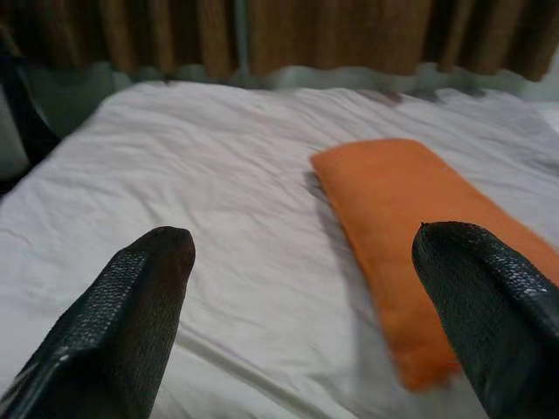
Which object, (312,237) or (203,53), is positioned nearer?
(312,237)

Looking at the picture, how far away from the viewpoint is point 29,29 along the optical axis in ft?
3.127

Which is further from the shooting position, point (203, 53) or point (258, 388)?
point (203, 53)

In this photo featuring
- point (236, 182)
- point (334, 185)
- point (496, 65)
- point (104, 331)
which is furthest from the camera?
point (496, 65)

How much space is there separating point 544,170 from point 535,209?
19.1 cm

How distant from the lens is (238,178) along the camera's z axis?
0.689 metres

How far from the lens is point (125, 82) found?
1046 mm

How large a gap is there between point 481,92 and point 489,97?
0.031 meters

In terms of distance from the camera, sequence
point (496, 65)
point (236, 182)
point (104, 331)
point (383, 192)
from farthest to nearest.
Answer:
1. point (496, 65)
2. point (236, 182)
3. point (383, 192)
4. point (104, 331)

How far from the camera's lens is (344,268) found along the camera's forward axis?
1.659 feet

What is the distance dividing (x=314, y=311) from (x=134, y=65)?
0.888 meters

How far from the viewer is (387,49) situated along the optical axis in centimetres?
96.1

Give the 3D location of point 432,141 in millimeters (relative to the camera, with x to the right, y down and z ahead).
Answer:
(374, -169, 871)

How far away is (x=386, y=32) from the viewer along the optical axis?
3.097ft

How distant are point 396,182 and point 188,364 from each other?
14.29 inches

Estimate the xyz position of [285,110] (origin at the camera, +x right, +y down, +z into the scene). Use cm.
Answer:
(0.9, -26.8, 95.3)

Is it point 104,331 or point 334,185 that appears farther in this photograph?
point 334,185

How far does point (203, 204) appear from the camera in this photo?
0.609m

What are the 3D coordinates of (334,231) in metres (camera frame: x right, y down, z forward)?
(0.086, 0.036, 0.575)

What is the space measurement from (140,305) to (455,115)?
1094 millimetres

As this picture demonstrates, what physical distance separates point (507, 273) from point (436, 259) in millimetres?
23

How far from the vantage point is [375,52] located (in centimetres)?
100.4

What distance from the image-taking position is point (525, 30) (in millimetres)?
994
